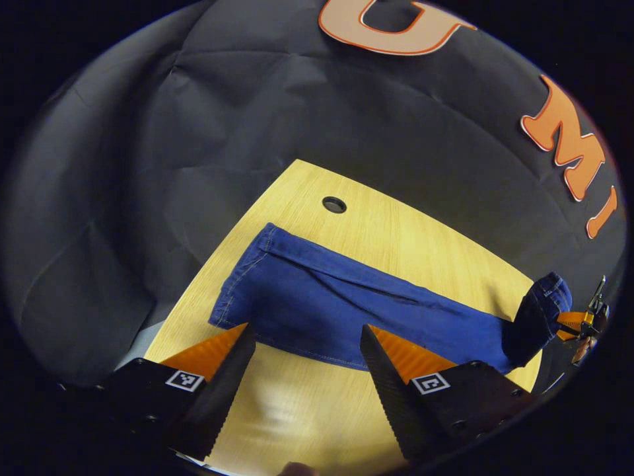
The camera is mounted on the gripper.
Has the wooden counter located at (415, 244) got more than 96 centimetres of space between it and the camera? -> No
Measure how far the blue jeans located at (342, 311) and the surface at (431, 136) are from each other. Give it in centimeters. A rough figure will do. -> 40 centimetres
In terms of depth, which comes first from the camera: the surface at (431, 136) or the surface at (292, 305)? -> The surface at (292, 305)
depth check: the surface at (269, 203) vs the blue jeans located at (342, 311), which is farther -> The surface at (269, 203)
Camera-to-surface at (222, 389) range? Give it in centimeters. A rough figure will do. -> 7 centimetres
